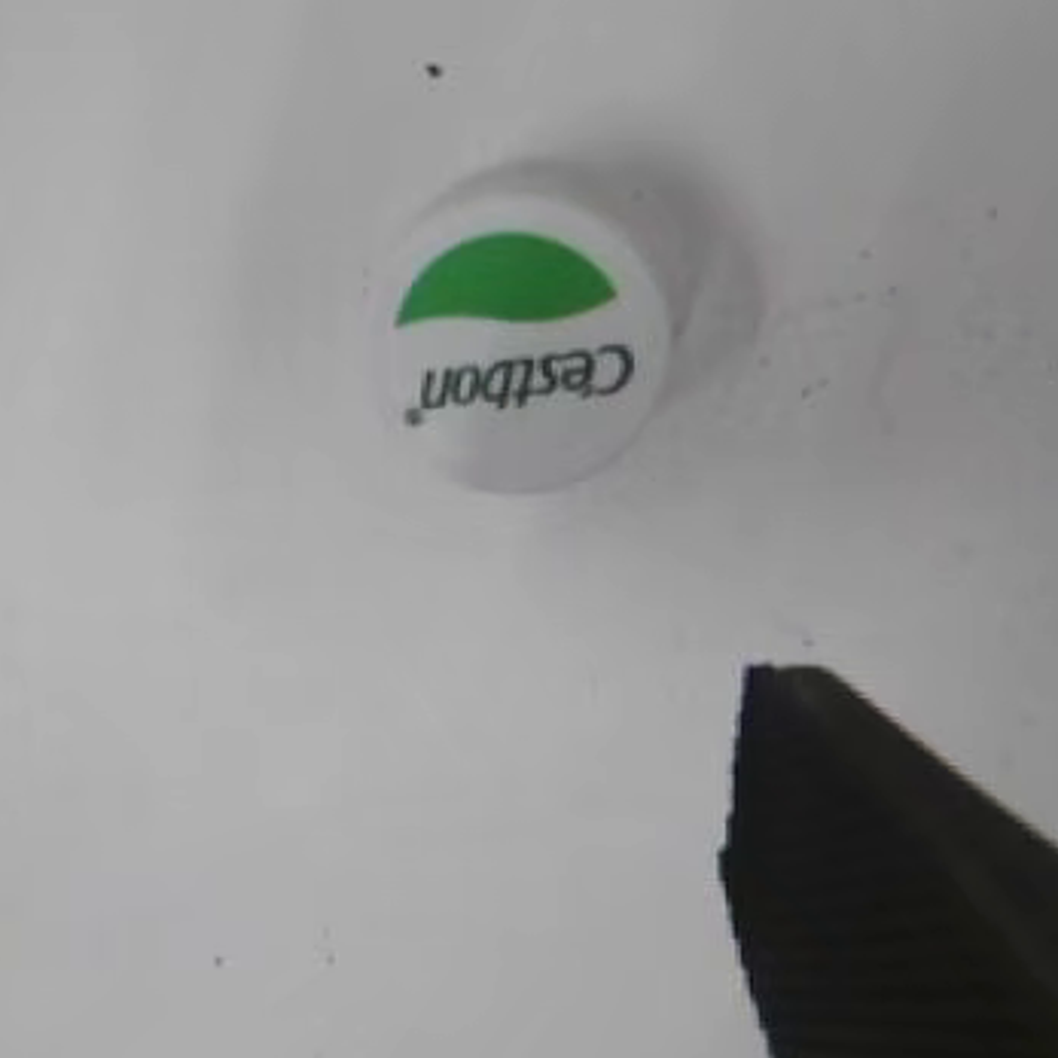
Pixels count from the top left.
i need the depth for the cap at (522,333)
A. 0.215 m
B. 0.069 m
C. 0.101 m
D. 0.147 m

D.

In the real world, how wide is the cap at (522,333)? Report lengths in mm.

29 mm

